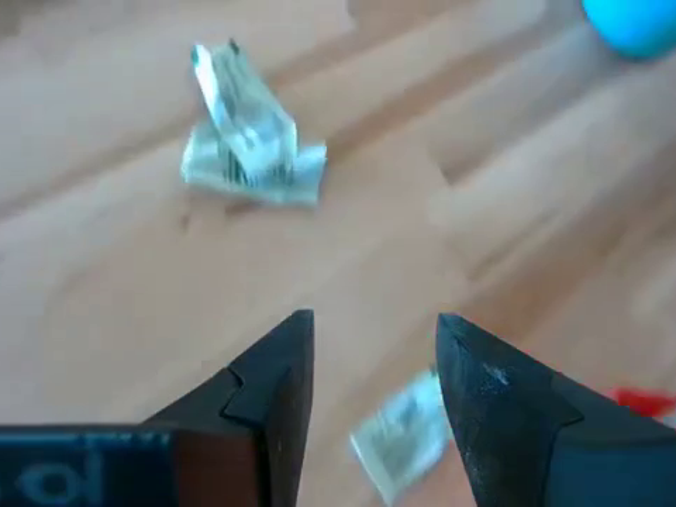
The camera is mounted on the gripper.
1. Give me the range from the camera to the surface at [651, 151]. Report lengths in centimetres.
31.8
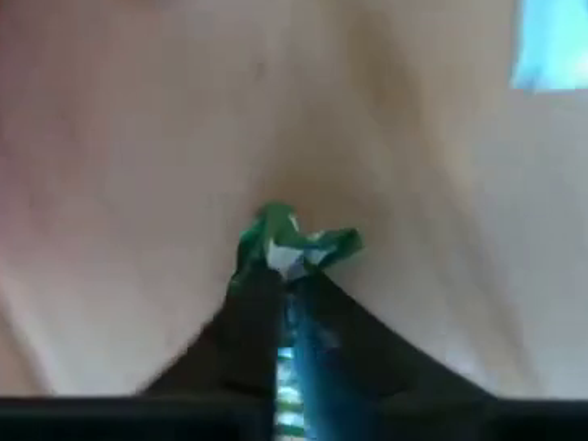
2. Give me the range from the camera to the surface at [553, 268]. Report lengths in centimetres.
10.6
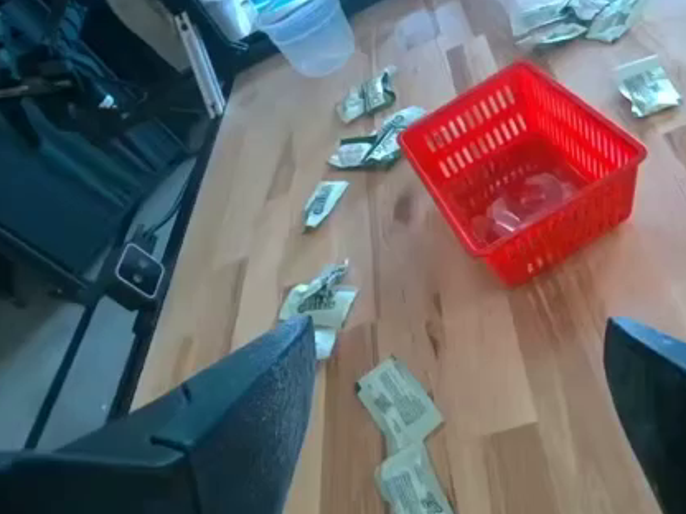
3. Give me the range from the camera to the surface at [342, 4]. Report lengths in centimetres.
75.7
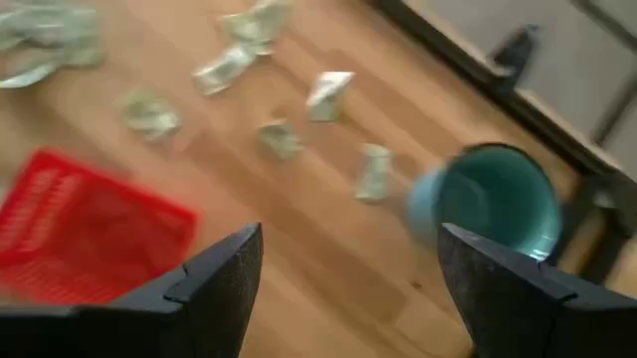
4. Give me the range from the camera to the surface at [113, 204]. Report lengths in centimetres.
32.4
